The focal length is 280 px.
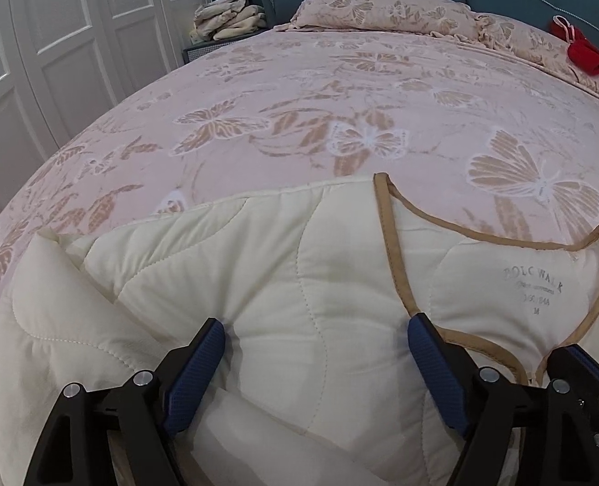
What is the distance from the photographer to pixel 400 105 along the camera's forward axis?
0.815ft

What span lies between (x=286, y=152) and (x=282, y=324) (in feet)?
0.44

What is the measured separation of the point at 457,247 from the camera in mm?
128

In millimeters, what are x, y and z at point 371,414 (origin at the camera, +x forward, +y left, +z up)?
(86, -25, -62)

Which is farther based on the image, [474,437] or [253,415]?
[253,415]

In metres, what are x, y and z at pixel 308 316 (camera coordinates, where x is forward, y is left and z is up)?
(0.116, -0.004, -0.031)

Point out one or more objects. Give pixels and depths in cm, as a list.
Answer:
- cream quilted jacket (323, 277): 12.7 cm
- pink butterfly bedspread (359, 98): 26.6 cm

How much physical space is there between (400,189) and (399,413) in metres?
0.12

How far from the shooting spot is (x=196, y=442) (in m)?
0.07

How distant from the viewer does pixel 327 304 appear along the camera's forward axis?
11.8 cm

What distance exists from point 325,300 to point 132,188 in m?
0.18

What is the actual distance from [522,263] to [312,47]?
59.7cm

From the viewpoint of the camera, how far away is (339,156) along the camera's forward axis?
0.625 feet

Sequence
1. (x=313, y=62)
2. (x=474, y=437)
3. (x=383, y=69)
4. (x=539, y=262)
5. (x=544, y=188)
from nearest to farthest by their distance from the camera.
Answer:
(x=474, y=437)
(x=539, y=262)
(x=544, y=188)
(x=383, y=69)
(x=313, y=62)

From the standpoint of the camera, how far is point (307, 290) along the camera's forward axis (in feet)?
0.41

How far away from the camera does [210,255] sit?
0.414 ft

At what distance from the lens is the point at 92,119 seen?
0.83 meters

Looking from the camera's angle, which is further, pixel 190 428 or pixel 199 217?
pixel 199 217
